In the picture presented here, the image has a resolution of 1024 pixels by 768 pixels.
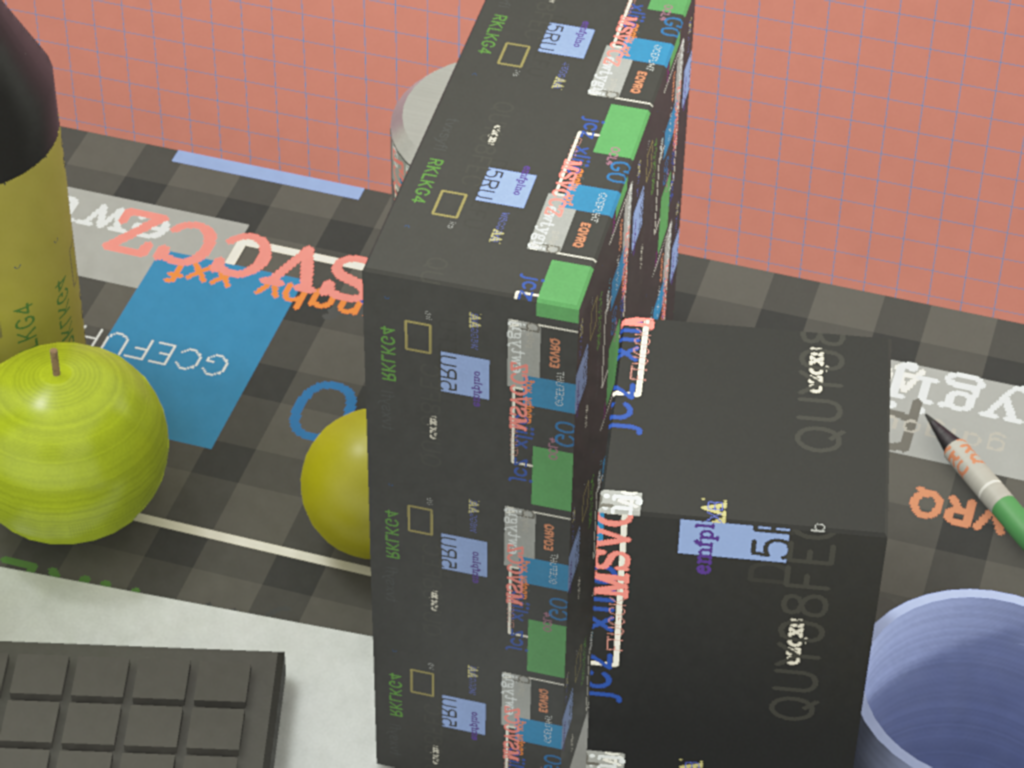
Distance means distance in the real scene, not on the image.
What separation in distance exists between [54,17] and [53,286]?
40.4cm

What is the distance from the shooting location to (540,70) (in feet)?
2.63

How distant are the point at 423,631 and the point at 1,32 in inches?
9.14

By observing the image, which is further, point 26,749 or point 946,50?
point 946,50

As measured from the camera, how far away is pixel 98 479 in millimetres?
907

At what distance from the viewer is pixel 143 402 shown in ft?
3.02

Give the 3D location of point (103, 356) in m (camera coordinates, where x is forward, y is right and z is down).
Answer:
(0.927, -0.134, -0.009)

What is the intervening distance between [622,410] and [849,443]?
5.7 centimetres

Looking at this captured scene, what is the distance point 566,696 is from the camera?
0.84m

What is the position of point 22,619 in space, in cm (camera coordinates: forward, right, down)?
(92.0, -15.9, 7.6)

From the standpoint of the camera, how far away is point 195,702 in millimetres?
875

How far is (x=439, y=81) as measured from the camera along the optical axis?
37.58 inches

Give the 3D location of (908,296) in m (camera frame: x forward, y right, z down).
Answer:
(1.276, 0.178, -0.039)

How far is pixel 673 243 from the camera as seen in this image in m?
0.89

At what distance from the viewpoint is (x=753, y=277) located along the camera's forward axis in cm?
105.1

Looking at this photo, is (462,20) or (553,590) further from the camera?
(462,20)

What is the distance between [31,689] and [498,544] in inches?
6.78

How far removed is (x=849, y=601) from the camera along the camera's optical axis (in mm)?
694

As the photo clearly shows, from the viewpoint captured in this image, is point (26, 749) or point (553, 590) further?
point (26, 749)

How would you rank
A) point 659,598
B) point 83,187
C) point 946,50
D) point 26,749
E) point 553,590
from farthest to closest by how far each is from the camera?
point 946,50
point 83,187
point 26,749
point 553,590
point 659,598

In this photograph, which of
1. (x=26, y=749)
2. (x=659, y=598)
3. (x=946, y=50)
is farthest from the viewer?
(x=946, y=50)

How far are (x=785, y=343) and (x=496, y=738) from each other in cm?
18.8

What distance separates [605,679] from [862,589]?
7.4cm
